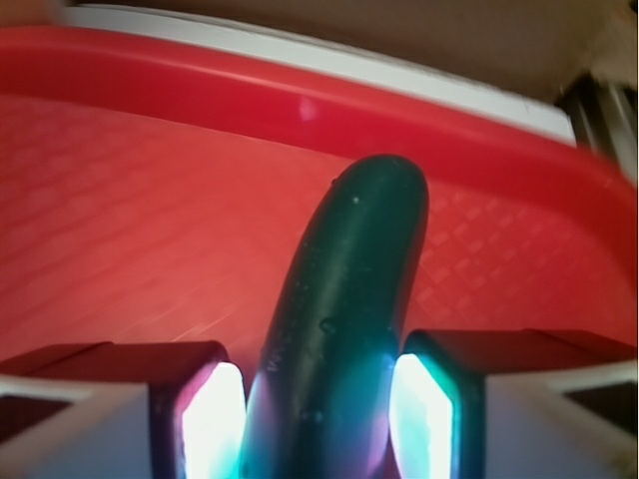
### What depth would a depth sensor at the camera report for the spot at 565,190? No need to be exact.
around 107mm

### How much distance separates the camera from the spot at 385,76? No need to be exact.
around 143mm

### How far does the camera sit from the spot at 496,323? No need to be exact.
around 99mm

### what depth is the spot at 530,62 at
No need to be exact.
around 141mm

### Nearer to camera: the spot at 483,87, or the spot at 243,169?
the spot at 243,169

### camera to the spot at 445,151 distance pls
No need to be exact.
around 103mm

